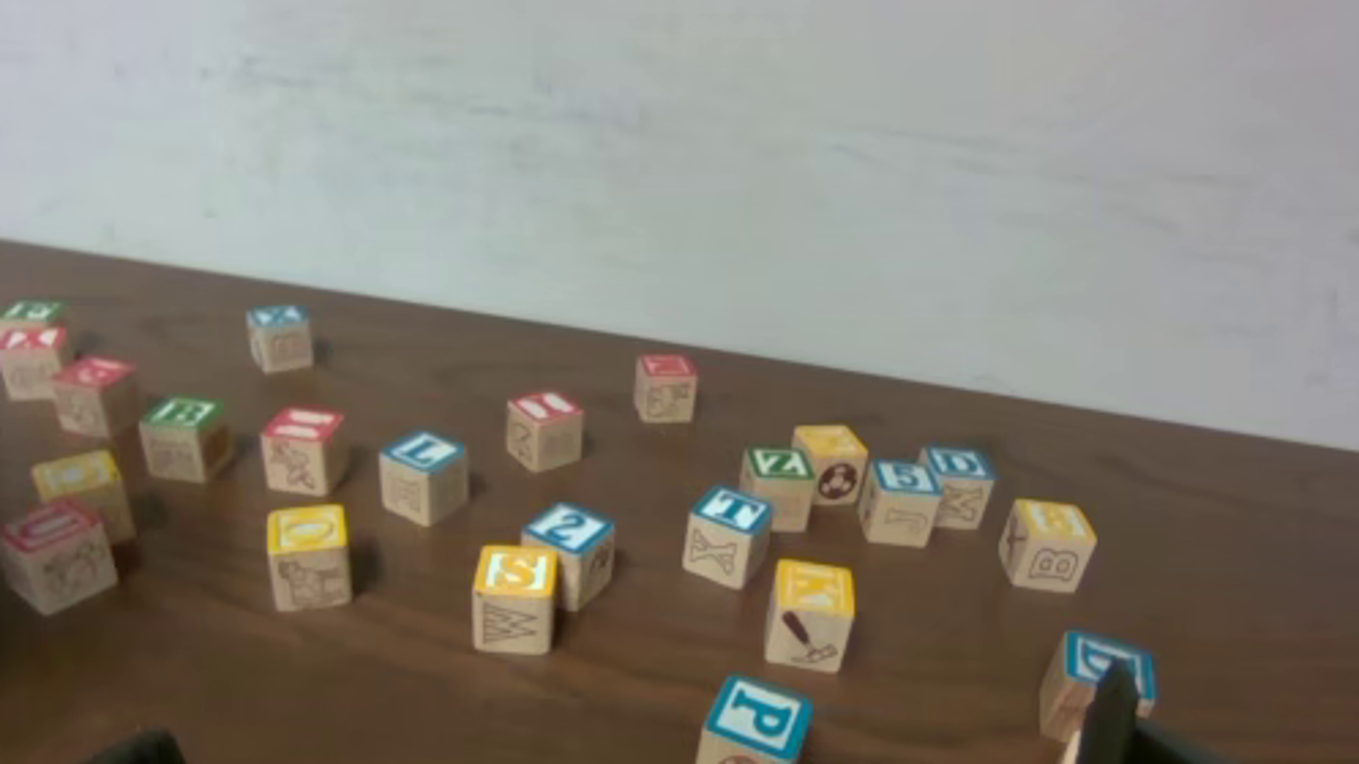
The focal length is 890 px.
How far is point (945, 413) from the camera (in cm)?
56.5
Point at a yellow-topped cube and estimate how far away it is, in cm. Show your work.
Position in the image: (307, 530)
Opposite edges: (306, 509), (311, 607)
Size in pixels = sqrt((311 - 306)**2 + (607 - 509)**2) = 98 px
True size ~ 4.0 cm
Depth = focal length * true size / size in pixels = 890 * 4.0 / 98 = 36.3 cm
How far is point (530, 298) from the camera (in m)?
0.630
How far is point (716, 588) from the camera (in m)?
0.396
